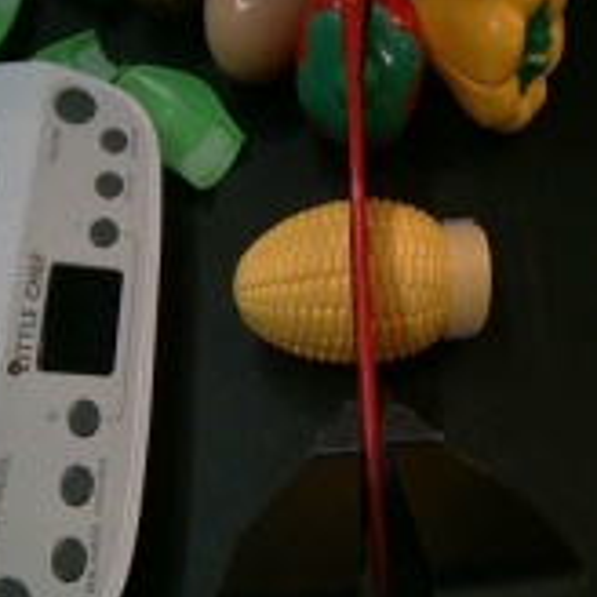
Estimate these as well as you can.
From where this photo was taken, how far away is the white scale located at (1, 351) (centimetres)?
17.6 cm.
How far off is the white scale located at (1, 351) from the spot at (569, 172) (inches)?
7.9 in.
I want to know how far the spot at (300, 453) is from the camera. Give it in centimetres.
19.0 cm.
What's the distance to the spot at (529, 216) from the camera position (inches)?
8.2 in.
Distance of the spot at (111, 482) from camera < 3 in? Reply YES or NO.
NO.
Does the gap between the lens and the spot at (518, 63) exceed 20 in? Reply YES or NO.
NO.
